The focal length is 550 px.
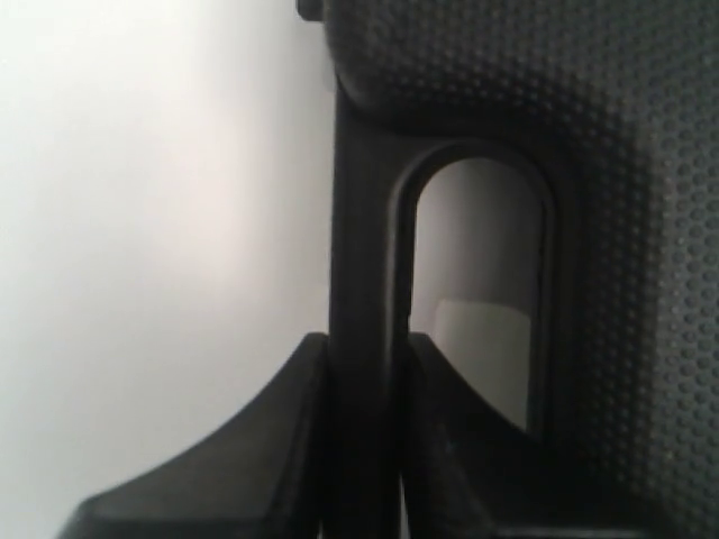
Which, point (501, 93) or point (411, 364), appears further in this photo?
point (411, 364)

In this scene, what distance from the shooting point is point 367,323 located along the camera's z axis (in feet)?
0.32

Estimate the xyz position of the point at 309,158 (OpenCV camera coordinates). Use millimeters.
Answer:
(-13, -24, 147)

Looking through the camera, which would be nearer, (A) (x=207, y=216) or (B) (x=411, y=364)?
(B) (x=411, y=364)

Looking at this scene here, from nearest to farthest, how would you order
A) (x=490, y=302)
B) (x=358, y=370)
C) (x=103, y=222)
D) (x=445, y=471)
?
(x=445, y=471)
(x=358, y=370)
(x=490, y=302)
(x=103, y=222)

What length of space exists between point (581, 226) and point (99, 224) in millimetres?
135

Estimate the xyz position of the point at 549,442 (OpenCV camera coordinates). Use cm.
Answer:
(2.9, 3.0, 8.6)

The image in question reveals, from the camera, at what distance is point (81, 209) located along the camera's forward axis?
16.4 centimetres

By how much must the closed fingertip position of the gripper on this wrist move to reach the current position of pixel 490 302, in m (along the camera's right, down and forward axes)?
(0.031, -0.020, 0.016)

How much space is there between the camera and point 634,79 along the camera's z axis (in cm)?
7.7

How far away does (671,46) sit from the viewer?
0.253 ft

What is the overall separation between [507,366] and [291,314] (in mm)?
57

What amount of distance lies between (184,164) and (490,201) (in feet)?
0.28

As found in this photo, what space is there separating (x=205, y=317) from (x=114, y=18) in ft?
0.30

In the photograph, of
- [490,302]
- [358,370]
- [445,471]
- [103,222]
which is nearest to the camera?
[445,471]

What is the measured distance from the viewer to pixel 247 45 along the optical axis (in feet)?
0.50

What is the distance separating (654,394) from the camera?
2.97 inches

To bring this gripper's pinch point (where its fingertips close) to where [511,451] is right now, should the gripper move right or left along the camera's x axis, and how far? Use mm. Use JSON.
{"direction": "right", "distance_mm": 18}

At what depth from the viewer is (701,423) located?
7.4cm

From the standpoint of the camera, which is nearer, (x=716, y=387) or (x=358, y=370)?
(x=716, y=387)

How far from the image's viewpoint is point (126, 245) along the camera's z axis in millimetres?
161

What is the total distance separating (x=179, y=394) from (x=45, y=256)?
59 millimetres

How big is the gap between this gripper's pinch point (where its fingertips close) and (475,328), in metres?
0.04

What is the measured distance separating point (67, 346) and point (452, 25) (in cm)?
14.5

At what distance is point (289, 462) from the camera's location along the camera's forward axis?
6.7 centimetres

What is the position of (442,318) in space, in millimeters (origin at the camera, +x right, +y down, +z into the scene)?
(21, 18, 139)

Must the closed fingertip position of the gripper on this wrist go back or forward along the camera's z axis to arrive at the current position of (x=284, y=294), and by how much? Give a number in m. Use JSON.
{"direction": "forward", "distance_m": 0.029}
